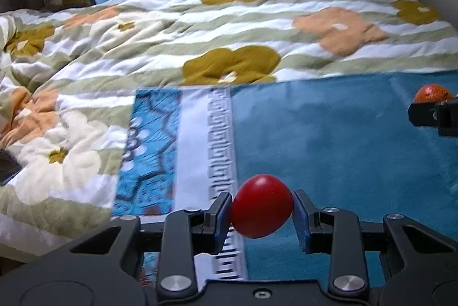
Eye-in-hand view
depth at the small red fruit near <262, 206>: 133 mm
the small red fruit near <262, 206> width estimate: 33 mm
